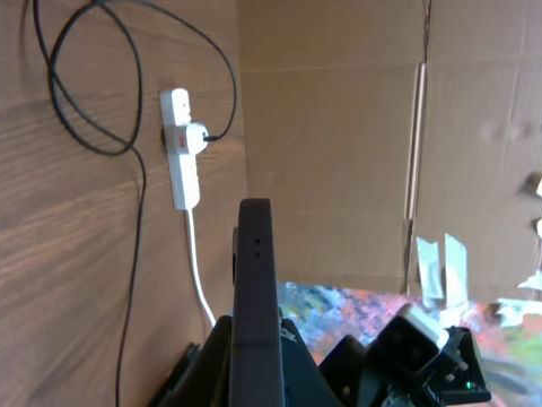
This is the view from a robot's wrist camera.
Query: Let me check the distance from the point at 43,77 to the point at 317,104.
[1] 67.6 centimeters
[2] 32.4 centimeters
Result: [1]
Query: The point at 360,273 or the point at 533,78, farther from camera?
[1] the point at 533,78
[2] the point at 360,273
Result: [2]
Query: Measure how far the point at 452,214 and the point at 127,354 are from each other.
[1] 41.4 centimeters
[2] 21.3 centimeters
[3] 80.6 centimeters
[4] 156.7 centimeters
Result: [3]
